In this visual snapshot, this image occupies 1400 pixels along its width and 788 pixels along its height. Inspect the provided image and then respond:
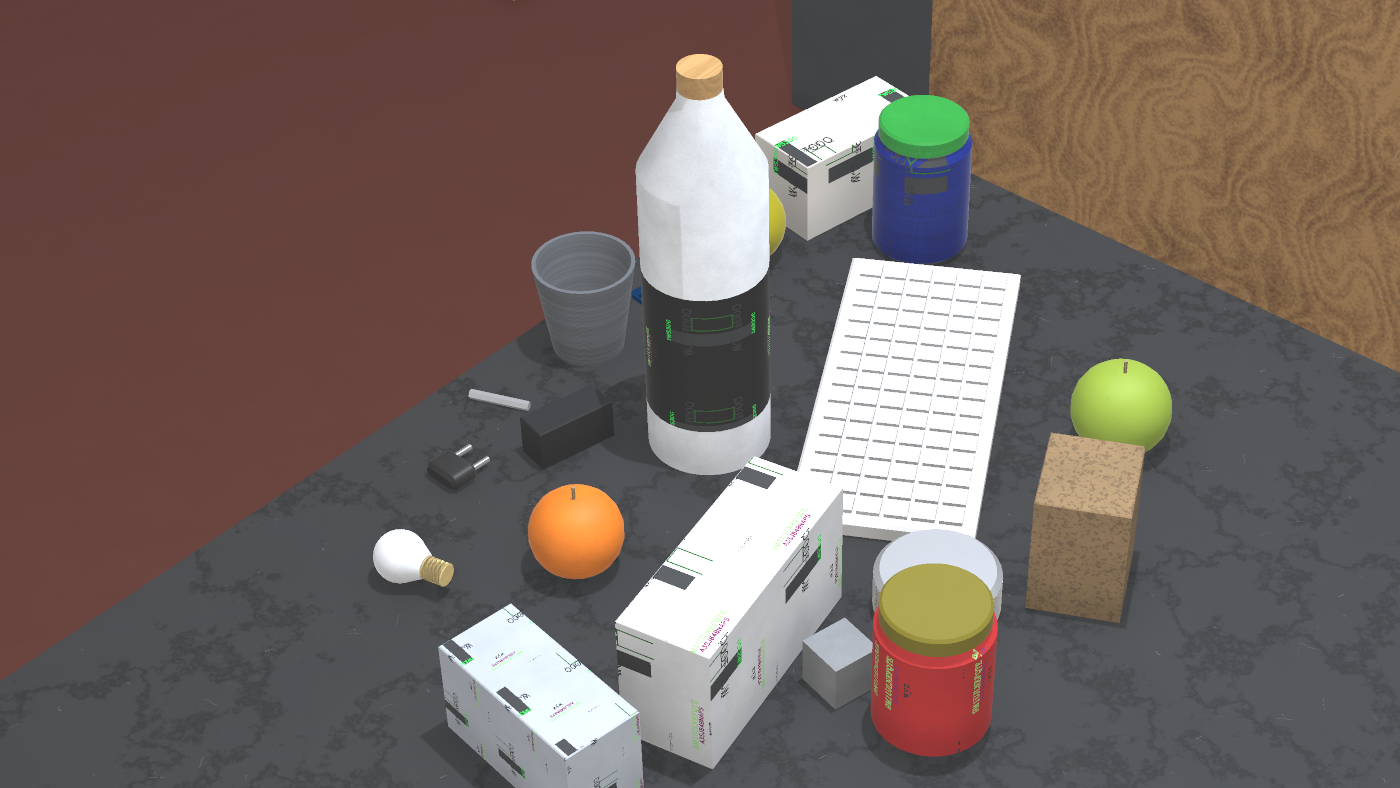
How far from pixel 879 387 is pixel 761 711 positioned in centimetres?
31.4

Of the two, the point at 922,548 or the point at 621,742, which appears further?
the point at 922,548

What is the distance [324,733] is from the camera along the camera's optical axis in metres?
1.609

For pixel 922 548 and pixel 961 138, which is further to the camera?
pixel 961 138

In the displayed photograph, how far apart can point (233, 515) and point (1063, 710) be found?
4.829 feet

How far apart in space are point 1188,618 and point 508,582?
0.453m

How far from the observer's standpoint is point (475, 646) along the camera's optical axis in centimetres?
156.2

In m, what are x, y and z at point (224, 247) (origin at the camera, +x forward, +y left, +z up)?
(3.264, 0.612, 0.189)

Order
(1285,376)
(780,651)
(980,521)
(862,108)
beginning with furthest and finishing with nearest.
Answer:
(862,108), (1285,376), (980,521), (780,651)

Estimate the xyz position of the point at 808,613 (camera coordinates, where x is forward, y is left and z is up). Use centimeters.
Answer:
(164.4, -7.0, -14.2)

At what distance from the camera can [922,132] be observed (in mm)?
1908

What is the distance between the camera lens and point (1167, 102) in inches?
80.81

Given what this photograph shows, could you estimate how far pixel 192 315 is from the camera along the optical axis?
10.352 ft

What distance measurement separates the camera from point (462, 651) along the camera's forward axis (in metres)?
1.559

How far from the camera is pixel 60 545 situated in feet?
9.308

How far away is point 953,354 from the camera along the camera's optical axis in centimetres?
186.0

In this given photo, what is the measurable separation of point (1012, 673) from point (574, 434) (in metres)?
0.366
